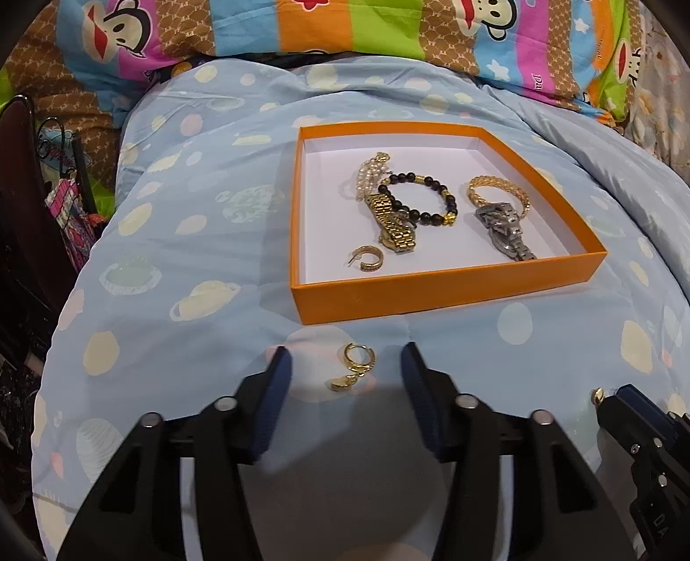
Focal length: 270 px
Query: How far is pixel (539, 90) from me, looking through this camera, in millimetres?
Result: The z-distance from the camera to pixel (539, 90) is 436 millimetres.
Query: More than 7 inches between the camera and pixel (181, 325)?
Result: Nope.
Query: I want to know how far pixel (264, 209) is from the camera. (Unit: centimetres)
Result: Measured from the camera, pixel (264, 209) is 19.9 centimetres away.
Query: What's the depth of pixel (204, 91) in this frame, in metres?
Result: From the lens, pixel (204, 91) is about 0.371 metres away.
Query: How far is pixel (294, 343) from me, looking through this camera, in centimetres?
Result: From the viewpoint of this photo, pixel (294, 343) is 12.9 centimetres away.
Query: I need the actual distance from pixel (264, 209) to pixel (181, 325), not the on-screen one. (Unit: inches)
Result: A string stretched from pixel (264, 209) to pixel (181, 325) would measure 4.2 inches.
